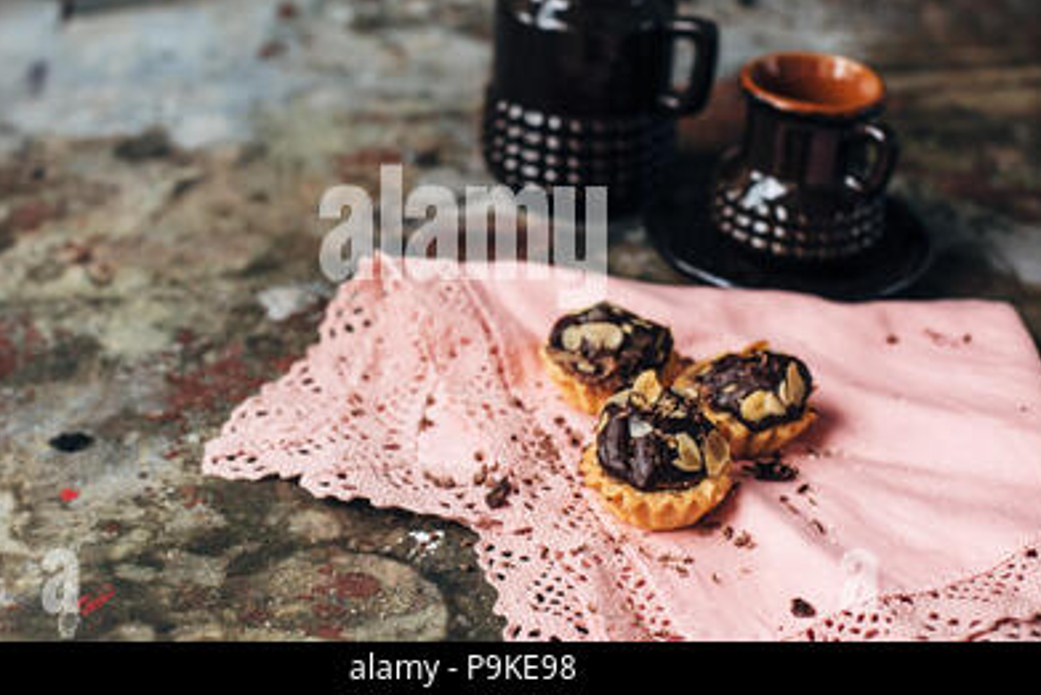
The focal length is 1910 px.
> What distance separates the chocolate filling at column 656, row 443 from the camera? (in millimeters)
745
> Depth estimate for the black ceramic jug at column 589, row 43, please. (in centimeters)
91.1
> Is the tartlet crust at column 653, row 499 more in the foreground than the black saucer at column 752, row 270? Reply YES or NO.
YES
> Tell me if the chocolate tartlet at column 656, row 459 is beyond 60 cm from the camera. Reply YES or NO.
YES
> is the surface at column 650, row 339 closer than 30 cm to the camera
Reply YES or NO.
NO
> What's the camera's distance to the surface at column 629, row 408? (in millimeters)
760
